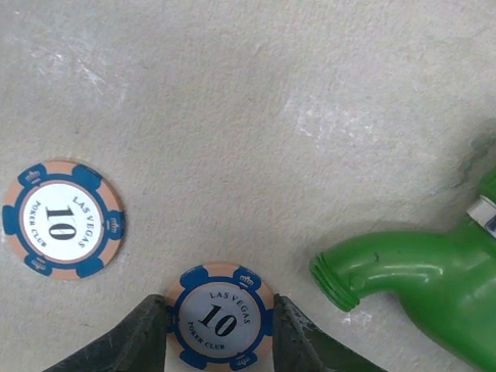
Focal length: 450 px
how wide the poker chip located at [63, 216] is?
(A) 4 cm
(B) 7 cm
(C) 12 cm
(A) 4 cm
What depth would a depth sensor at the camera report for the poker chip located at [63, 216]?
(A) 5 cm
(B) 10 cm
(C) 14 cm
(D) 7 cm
(C) 14 cm
